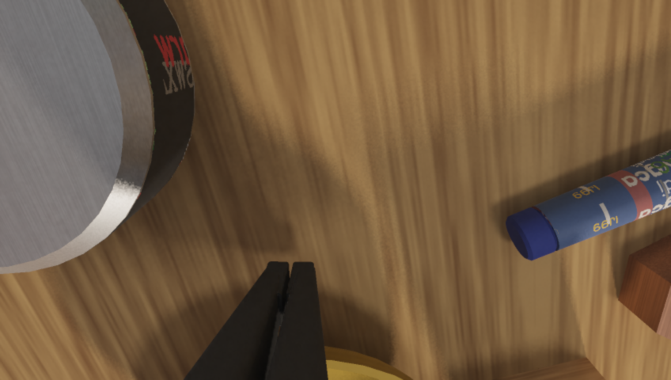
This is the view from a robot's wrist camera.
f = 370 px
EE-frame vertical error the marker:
19 millimetres up
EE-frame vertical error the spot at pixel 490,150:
33 millimetres up
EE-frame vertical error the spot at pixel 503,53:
61 millimetres up
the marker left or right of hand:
Right
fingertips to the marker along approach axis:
6 millimetres
